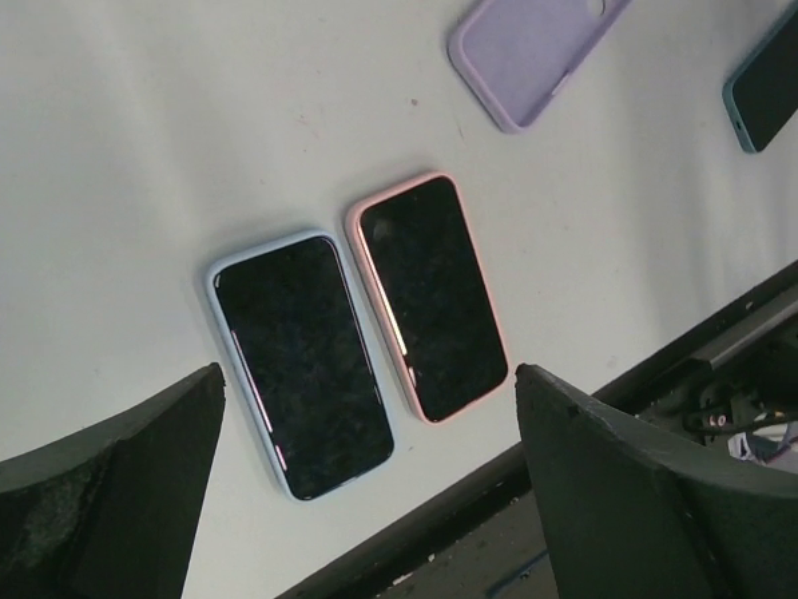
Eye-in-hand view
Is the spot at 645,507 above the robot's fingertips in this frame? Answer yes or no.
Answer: no
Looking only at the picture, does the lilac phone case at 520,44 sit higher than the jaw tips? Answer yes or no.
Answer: yes
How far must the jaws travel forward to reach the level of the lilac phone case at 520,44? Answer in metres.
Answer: 0.262
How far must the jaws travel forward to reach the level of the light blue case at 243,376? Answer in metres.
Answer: 0.072
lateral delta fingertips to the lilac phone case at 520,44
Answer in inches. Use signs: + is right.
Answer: +3.8
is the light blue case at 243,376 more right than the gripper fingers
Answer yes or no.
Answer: no
